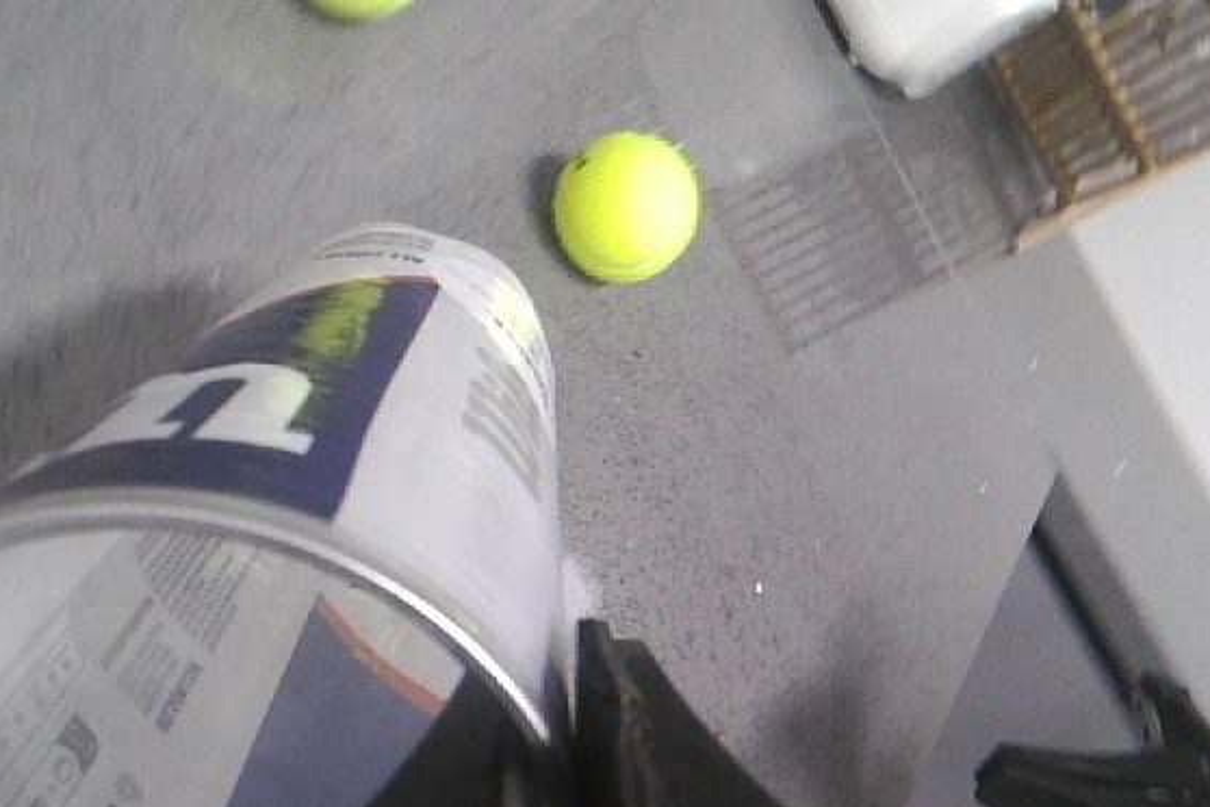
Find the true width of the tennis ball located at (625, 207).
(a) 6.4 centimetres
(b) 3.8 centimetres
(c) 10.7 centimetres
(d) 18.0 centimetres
a

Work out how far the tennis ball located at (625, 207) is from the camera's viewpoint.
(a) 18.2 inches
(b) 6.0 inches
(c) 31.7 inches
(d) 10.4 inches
a

